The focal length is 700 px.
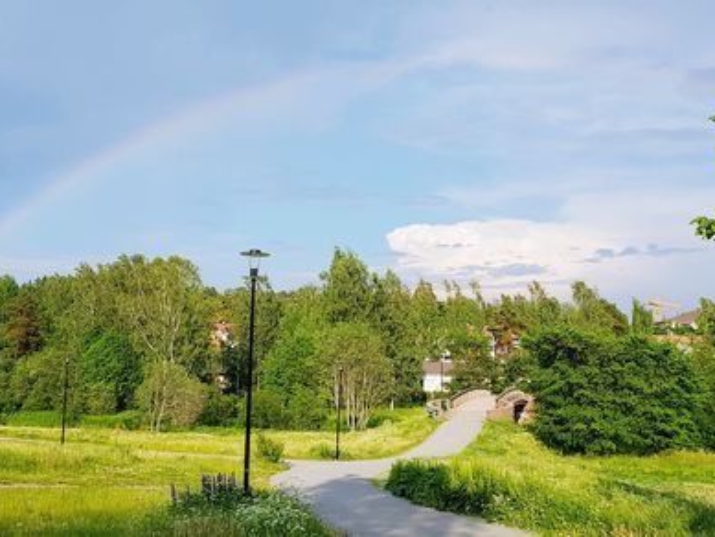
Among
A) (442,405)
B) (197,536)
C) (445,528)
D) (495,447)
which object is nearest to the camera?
(197,536)

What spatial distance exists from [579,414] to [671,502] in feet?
119

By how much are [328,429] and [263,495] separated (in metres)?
51.8

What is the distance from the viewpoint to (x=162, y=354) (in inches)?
2822

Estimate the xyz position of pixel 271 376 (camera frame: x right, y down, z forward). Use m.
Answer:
(-9.62, 11.92, 76.92)

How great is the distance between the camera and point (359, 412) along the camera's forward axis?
224ft

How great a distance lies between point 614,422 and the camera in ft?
167

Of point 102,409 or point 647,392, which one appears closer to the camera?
point 647,392

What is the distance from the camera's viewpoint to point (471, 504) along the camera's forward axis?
18.4 meters

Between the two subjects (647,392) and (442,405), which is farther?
(442,405)

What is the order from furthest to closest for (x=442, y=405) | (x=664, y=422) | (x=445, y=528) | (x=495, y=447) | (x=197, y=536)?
(x=442, y=405), (x=664, y=422), (x=495, y=447), (x=445, y=528), (x=197, y=536)

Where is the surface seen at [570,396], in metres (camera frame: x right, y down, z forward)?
(16.13, 9.68, 53.07)

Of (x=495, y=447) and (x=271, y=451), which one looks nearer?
(x=271, y=451)

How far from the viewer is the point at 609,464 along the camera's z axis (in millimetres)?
46459

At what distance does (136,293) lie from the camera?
76706 millimetres

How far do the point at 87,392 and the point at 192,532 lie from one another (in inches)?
2675

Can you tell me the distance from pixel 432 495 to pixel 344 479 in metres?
9.20

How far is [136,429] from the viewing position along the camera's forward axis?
2675 inches

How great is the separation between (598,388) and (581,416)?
2831 mm

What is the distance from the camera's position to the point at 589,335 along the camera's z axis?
5471 centimetres

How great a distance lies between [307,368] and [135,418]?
717 inches

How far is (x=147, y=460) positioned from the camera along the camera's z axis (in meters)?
35.7

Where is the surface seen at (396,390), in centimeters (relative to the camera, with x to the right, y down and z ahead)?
(422, 1350, 7693)
